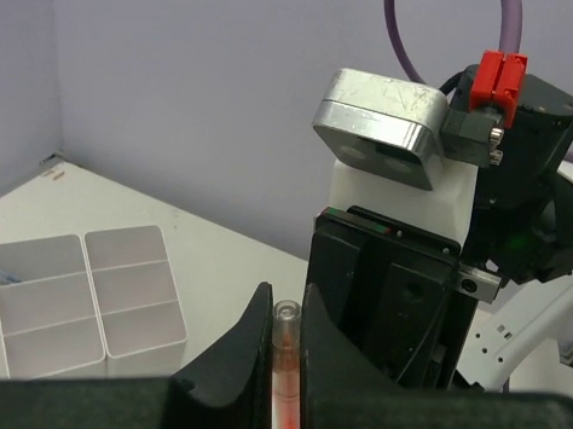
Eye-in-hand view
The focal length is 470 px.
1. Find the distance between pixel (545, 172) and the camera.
about 0.240 m
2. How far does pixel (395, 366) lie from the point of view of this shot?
about 0.173 m
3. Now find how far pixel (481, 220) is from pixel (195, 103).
about 0.646 m
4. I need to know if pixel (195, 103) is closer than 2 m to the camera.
yes
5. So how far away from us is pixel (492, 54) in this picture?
about 0.150 m
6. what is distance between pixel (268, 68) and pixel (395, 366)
about 0.637 m
